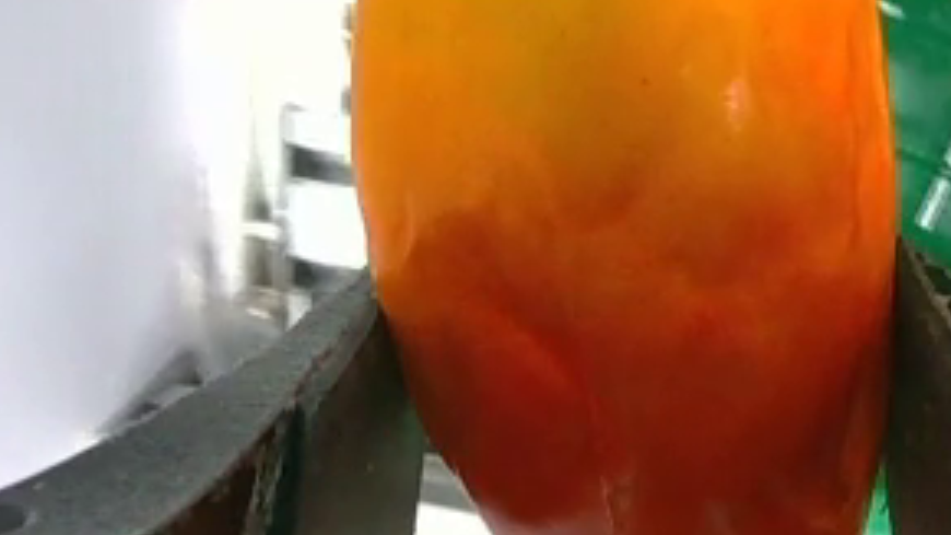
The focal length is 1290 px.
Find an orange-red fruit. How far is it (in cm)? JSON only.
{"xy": [627, 132], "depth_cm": 10.3}
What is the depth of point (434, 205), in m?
0.11
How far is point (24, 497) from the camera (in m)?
0.08
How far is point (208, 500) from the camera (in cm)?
7.8
